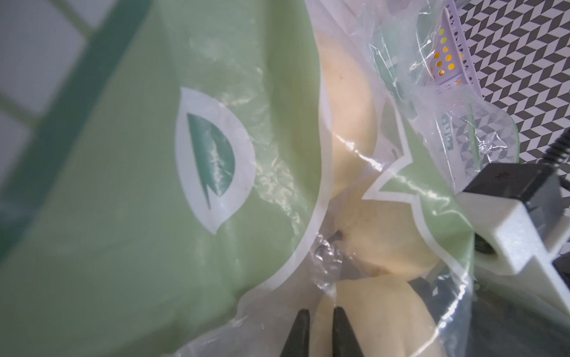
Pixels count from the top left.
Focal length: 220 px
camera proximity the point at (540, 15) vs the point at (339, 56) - the point at (339, 56)
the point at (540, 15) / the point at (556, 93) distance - 19 centimetres
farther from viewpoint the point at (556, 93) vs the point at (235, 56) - the point at (556, 93)
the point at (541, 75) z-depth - 48 centimetres
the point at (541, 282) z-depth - 10 centimetres
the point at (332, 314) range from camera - 8 centimetres
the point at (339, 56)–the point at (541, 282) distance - 16 centimetres
